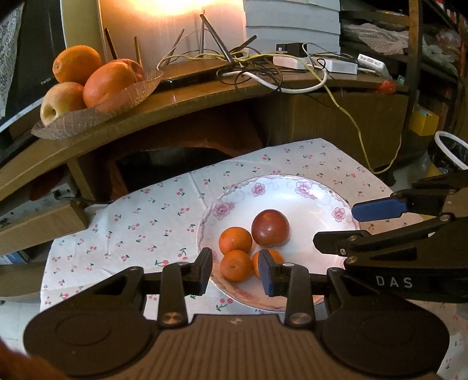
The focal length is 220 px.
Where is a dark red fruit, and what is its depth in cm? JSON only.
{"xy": [270, 227], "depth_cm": 22.2}
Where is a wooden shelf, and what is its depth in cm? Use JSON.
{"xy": [204, 96], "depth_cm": 29.5}
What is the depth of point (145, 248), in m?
0.265
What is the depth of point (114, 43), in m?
0.430
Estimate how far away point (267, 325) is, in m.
0.057
